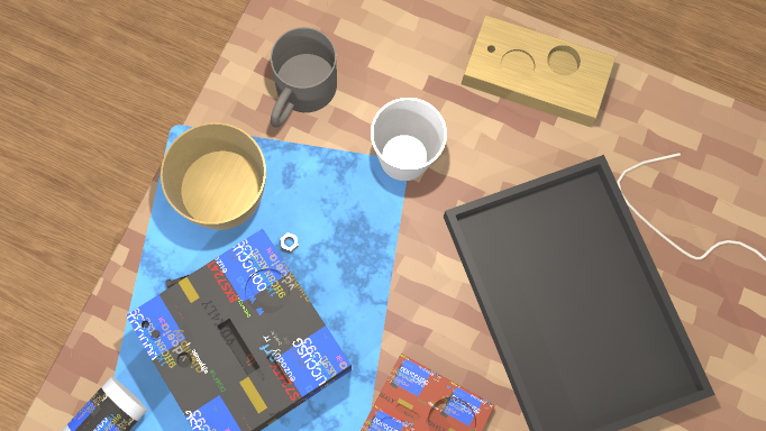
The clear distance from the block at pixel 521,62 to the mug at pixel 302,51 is 15cm.
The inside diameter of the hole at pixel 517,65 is 4cm.
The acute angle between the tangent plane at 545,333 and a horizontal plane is 0 deg.
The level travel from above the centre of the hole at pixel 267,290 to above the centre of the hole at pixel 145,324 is 14cm.
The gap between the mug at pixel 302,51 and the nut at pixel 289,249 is 12cm.
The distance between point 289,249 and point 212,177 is 13cm.
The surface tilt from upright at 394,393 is 90 deg.
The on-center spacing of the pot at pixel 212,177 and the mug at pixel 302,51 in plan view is 17cm.
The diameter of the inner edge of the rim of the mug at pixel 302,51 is 7cm.
